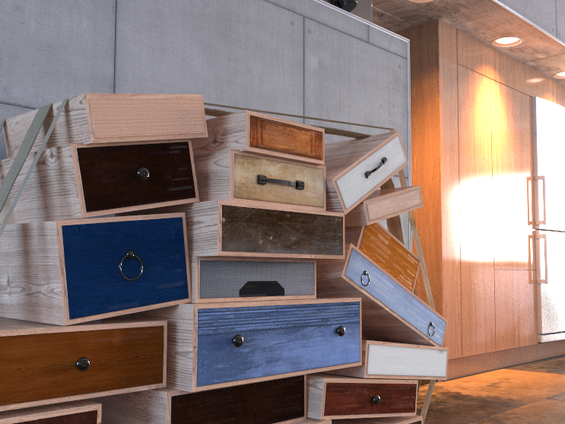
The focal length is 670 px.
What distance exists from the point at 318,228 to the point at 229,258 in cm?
31

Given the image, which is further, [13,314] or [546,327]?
[546,327]

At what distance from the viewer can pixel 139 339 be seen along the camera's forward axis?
1.74 m

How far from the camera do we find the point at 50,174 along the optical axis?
1.74 metres

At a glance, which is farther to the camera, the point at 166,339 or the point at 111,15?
the point at 111,15

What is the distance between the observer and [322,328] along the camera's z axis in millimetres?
2134

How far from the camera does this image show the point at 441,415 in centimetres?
368

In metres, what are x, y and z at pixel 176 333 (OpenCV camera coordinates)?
(-0.28, 0.33, 1.84)

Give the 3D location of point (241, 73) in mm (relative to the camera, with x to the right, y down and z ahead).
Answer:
(-178, -602, 2965)

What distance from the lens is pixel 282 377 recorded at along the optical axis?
6.57 feet

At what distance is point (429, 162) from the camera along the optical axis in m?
5.03

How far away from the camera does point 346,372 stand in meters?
2.34

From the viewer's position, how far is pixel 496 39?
5.45 meters

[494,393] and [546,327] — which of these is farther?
[546,327]

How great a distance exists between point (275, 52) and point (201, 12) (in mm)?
430

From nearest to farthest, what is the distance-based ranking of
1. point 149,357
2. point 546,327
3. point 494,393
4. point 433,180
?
point 149,357, point 494,393, point 433,180, point 546,327

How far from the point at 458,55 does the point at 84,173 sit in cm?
418

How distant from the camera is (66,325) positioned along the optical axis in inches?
63.6

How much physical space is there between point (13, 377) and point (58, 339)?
0.41 feet

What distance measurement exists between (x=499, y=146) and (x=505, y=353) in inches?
69.5

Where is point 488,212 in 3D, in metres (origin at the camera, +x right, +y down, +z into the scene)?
(1.69, 0.01, 5.43)

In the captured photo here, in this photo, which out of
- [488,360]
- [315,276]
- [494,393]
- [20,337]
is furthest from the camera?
[488,360]

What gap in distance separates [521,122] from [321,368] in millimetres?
4537
